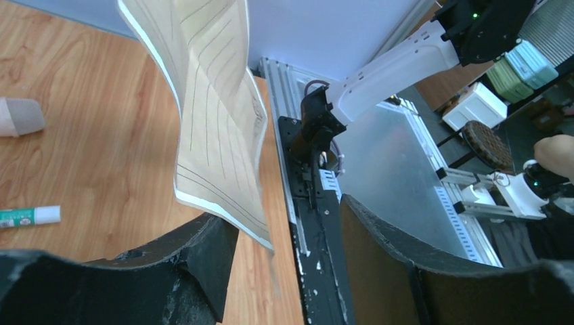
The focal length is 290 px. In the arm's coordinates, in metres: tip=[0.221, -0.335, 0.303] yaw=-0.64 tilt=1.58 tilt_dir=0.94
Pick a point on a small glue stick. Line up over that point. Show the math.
Small glue stick: at (42, 214)
Going straight down, the gripper lands at: (189, 317)
Error right in the image ≈ -0.187 m
Error up in the image ≈ 0.082 m
Image right, in the arm's axes = (cos(yaw), sin(yaw)) = (cos(-0.64), sin(-0.64)) = (0.802, -0.597)
Image up, in the arm's axes = (-sin(yaw), cos(yaw)) = (0.597, 0.802)
Move = error right * image right + error up * image up = -0.187 * (0.802, -0.597) + 0.082 * (0.597, 0.802) = (-0.101, 0.177) m
Target = tip + move = (0.221, -0.335) + (-0.101, 0.177) = (0.120, -0.158) m
Distance to move = sqrt((-0.101)^2 + 0.177^2) = 0.204 m
Already lined up (within 0.02 m)? 0.204 >= 0.02, so no
